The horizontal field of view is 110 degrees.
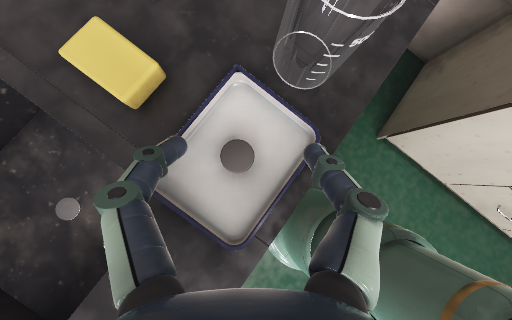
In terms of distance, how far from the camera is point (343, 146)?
3.711 feet

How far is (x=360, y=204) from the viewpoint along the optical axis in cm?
5.9

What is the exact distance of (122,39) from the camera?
203 millimetres

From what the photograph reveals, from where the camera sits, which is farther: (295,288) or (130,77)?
(295,288)

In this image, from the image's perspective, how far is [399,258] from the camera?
1.165ft

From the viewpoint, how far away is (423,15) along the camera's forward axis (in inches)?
11.23

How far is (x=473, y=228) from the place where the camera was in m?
1.181

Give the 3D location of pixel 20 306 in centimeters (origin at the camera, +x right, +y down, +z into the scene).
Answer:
(-46.8, 29.1, 36.2)

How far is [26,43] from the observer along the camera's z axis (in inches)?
8.68

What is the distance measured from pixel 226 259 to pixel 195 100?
20.5cm

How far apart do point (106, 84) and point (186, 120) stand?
8.7 cm

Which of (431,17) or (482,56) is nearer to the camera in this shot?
(482,56)

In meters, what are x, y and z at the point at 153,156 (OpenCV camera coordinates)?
(-0.040, -0.001, 0.071)

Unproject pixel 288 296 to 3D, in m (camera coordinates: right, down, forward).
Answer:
(0.006, 0.025, 0.033)

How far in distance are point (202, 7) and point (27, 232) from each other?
553 mm

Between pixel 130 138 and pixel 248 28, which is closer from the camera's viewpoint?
pixel 130 138

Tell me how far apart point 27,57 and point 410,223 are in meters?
1.629

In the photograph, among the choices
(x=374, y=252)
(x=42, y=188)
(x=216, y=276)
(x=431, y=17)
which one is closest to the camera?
(x=374, y=252)

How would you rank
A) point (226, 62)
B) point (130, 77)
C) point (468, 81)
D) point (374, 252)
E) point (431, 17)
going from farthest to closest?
point (431, 17) → point (468, 81) → point (226, 62) → point (130, 77) → point (374, 252)

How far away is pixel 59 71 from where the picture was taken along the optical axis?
22.2cm

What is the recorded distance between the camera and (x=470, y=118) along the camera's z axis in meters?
0.688

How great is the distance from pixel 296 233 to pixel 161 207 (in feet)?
1.737

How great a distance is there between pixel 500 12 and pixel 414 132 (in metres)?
0.691
